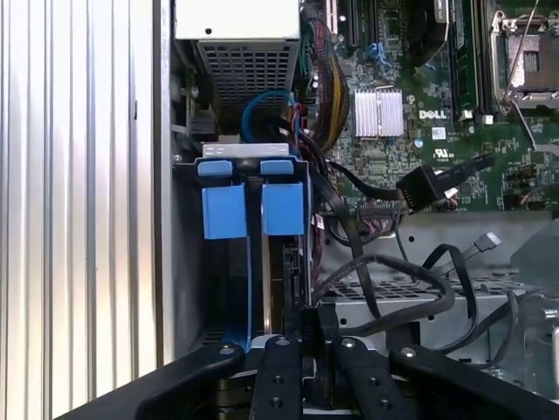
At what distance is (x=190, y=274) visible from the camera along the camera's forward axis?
0.215 metres

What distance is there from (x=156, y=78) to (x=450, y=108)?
273 mm

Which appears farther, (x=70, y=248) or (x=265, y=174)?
(x=70, y=248)

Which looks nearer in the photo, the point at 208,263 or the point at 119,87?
the point at 208,263

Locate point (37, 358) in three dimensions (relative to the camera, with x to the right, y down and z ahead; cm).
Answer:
(-22.5, 13.4, 31.7)

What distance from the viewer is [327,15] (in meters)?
0.311

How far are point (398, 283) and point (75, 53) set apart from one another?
1.232 feet

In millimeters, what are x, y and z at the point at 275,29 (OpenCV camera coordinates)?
(-2, -92, 171)

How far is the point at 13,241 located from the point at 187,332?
9.19 inches

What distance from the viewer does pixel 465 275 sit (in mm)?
240

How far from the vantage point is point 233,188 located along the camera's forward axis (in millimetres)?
176

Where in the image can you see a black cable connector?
(428,185)

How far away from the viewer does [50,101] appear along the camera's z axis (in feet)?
1.086

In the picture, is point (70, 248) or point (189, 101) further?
point (70, 248)

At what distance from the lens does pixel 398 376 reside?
4.03 inches

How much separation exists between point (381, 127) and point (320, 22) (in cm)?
10.8

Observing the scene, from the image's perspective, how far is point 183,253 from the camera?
198mm

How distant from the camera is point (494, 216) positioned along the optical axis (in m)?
0.332
